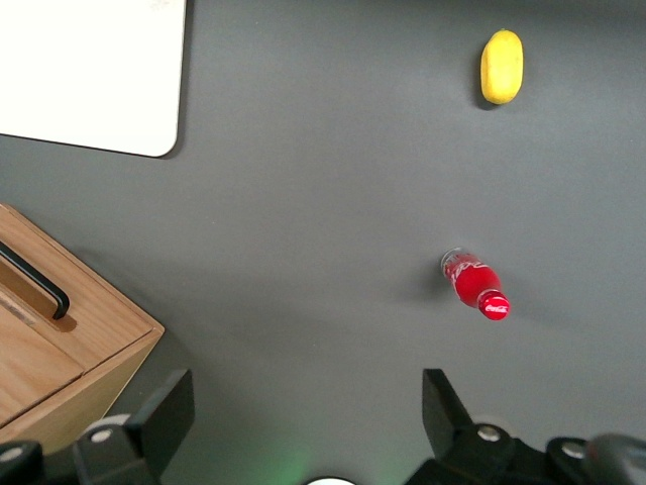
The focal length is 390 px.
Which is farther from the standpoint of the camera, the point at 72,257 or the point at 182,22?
the point at 72,257

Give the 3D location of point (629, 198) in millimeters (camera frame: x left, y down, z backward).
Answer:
(-411, -61, -525)

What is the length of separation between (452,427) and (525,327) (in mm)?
537

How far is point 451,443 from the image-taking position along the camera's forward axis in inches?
4.05

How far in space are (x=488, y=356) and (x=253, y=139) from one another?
1.547 feet

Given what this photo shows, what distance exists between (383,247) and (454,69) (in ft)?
0.85

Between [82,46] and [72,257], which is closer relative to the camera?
[82,46]

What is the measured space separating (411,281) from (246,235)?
9.99 inches

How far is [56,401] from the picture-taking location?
1.359 ft

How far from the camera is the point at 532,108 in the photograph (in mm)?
517

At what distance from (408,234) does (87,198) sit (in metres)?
0.49

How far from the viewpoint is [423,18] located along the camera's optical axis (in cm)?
51.2

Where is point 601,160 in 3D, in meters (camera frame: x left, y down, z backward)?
(-0.369, -0.112, -0.520)

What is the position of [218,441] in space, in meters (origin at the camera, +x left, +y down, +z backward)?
(0.184, 0.334, -0.651)

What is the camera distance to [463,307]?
0.57m

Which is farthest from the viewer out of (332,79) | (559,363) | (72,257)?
(72,257)

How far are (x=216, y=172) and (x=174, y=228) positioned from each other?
0.365 feet

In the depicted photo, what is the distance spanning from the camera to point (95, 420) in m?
0.63

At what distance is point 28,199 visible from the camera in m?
0.61

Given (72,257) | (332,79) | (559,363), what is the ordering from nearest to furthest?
(332,79), (559,363), (72,257)

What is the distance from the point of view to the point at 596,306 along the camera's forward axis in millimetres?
554

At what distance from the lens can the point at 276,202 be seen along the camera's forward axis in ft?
1.88

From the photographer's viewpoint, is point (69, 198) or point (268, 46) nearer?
point (268, 46)
